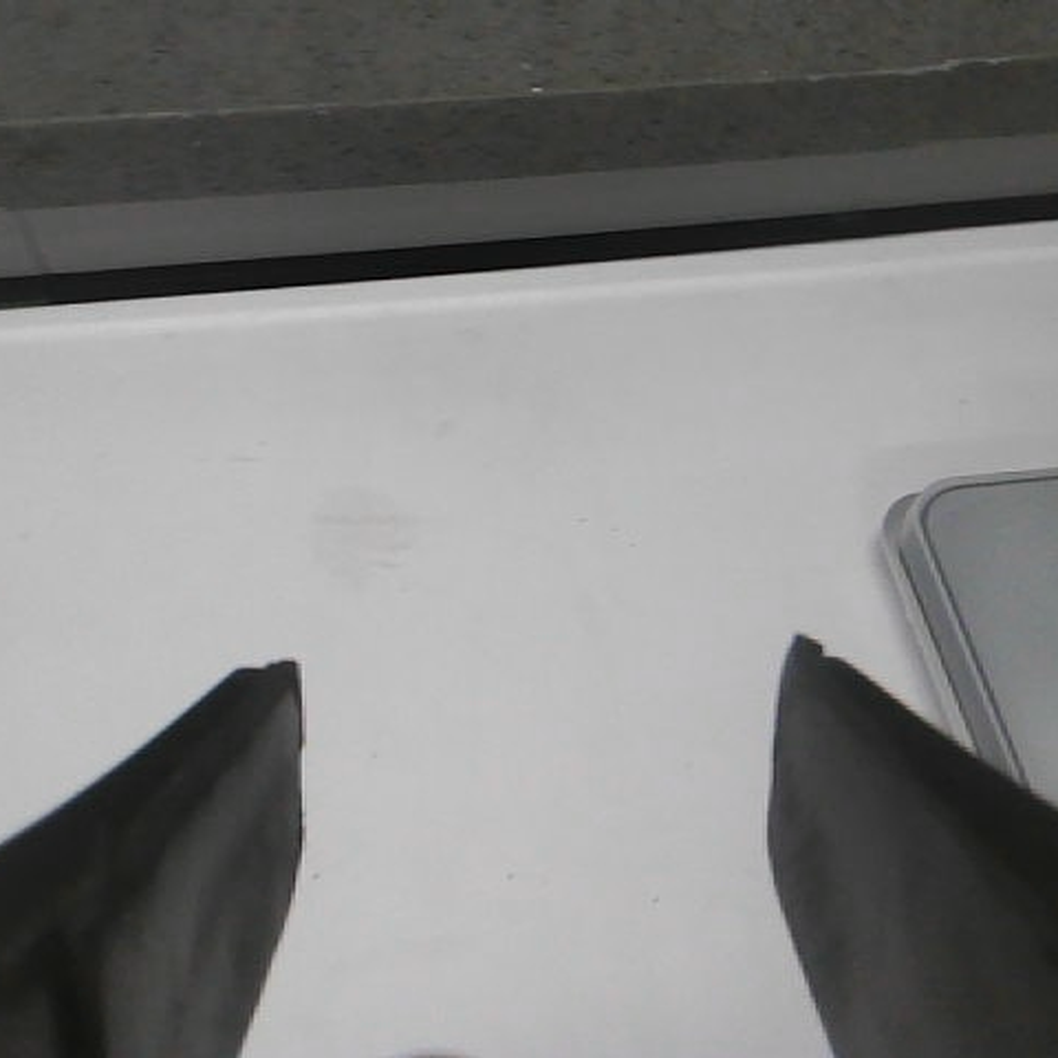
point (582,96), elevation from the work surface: 3.7 inches.
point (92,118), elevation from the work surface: 3.7 inches.
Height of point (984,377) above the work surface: 0.0 inches.
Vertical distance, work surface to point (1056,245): 0.0 inches.
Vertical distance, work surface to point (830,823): 10.0 inches.
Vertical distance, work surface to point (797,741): 9.9 inches.
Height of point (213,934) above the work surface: 10.2 inches.
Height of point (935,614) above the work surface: 1.1 inches.
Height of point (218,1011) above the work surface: 10.0 inches.
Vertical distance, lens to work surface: 14.0 inches.
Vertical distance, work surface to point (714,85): 3.7 inches.
